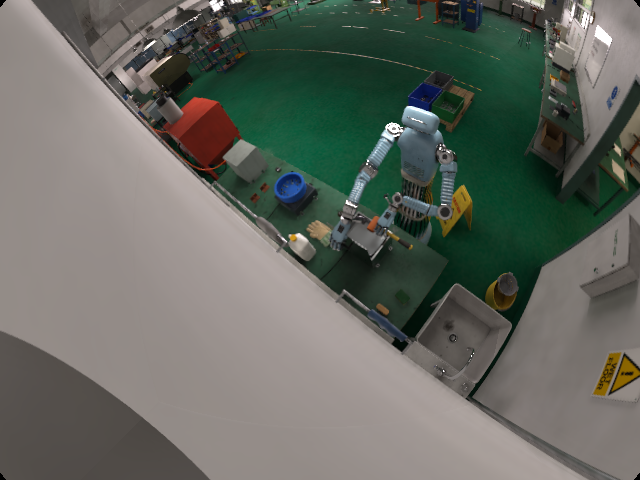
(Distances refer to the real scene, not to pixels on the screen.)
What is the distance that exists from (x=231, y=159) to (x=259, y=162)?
0.283 m

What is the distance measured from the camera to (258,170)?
228.6cm

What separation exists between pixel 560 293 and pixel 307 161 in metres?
3.426

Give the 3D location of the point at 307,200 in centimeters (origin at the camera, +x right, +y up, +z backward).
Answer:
(-10.4, 33.0, -197.2)

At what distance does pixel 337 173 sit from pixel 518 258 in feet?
8.353

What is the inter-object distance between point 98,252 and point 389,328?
45.58 inches

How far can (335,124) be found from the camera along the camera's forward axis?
3544mm

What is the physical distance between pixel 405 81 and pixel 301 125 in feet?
7.309

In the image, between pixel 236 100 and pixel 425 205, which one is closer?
pixel 425 205

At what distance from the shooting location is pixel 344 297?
164.4cm

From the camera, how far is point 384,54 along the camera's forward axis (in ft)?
14.006

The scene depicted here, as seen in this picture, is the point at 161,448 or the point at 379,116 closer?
the point at 161,448

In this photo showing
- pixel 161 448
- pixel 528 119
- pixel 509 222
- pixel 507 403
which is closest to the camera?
pixel 161 448

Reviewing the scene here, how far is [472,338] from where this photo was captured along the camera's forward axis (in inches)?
58.81

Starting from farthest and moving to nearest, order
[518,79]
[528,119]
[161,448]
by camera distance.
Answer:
[518,79] > [528,119] > [161,448]

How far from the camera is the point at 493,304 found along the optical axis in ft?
5.976

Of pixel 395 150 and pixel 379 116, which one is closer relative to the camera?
pixel 395 150

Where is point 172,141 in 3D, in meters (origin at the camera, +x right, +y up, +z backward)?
(-3.853, 2.573, -5.033)

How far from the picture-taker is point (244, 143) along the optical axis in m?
2.174

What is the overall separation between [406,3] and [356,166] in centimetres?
1046.2

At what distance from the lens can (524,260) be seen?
2020 mm

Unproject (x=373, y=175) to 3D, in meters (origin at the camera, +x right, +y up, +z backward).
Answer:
(0.306, 0.369, -1.307)

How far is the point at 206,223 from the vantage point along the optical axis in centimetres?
12.0
